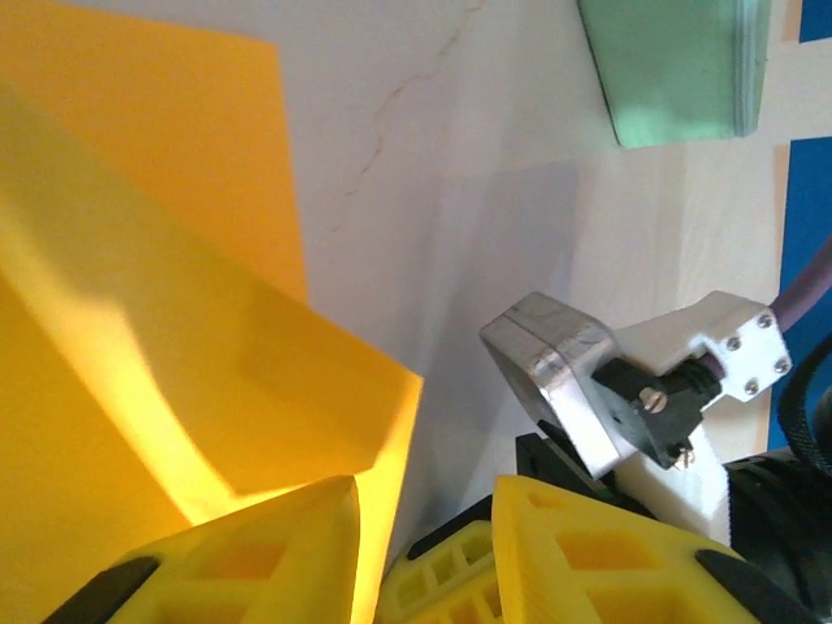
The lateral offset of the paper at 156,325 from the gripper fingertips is five centimetres to the left.
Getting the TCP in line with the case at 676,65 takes sixteen centimetres to the right and seven centimetres up.
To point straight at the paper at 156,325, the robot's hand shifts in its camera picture up.
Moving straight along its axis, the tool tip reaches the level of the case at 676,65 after twenty-eight centimetres.
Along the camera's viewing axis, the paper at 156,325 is ten centimetres out.
